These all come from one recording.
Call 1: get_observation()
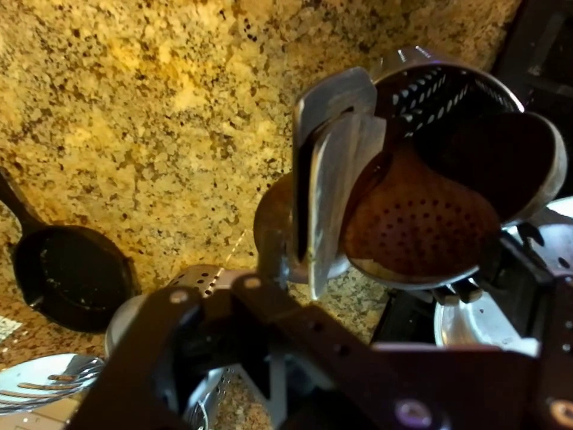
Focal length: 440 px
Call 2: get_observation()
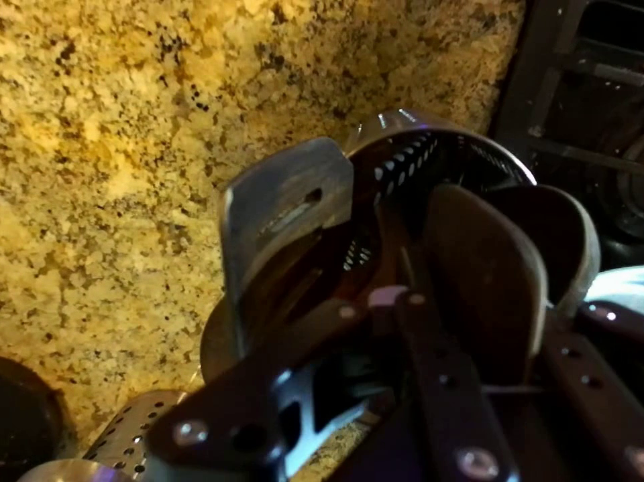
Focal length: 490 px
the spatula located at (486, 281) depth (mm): 121
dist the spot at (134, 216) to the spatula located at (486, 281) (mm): 384
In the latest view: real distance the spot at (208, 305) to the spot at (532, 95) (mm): 332
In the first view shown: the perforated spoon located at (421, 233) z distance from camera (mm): 234
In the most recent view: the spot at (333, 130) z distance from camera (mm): 406
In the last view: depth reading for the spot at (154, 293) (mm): 465
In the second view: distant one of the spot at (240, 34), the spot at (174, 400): spot at (174, 400)
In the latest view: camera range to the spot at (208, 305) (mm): 465
